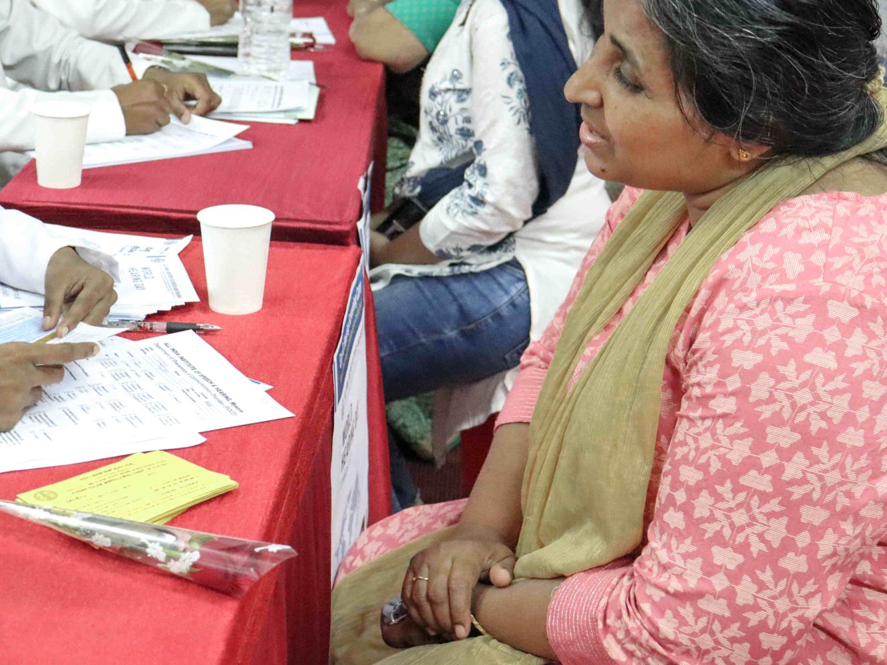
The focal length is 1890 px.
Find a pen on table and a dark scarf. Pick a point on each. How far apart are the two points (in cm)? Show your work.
Pen on table: pixel (169, 328), depth ≈ 163.0 cm
Dark scarf: pixel (535, 60), depth ≈ 213.3 cm
Gap in the image plane ≈ 48.2 cm
Depth gap = 213.3 − 163.0 = 50.3 cm
Total distance = √(gap in the image plane² + depth gap²) = √(48.2² + 50.3²) = 69.7 cm
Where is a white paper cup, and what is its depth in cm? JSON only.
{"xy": [235, 255], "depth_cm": 165.1}
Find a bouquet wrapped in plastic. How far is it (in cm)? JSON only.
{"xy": [161, 546], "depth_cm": 126.8}
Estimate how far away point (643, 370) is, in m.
1.412
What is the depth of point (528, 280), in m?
2.229
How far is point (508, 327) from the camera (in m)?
2.202
